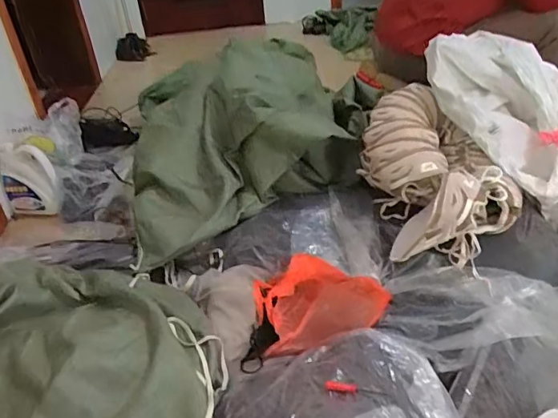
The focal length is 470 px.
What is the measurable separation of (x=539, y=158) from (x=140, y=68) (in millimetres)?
2064

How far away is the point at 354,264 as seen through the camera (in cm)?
106.6

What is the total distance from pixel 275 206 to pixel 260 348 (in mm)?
400

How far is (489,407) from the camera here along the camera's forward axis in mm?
783

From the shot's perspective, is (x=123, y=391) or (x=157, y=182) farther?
(x=157, y=182)

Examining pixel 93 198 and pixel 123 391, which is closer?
pixel 123 391

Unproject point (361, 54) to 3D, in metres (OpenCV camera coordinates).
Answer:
(0.487, -0.910, 2.775)

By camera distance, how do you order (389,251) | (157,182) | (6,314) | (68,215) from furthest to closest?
(68,215), (157,182), (389,251), (6,314)

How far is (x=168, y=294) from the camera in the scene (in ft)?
3.282

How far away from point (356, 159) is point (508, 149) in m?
0.354

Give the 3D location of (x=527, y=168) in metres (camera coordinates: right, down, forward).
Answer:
(0.533, -0.087, 1.017)

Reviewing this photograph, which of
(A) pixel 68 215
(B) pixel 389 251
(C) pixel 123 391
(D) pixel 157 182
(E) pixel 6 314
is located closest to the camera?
(C) pixel 123 391

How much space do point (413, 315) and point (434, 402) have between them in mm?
194

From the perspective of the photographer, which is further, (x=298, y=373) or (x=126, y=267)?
(x=126, y=267)

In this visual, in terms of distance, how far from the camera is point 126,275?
1.083m

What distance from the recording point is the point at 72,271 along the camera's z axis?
1018 mm

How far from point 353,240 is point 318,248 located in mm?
90

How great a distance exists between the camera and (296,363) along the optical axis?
828 millimetres

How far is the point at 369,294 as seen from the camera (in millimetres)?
965

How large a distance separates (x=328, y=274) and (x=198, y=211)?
377 mm

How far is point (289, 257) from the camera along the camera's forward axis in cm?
101.4

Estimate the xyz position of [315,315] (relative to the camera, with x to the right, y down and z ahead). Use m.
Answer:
(0.072, 0.210, 0.928)

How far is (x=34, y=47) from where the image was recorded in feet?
7.159
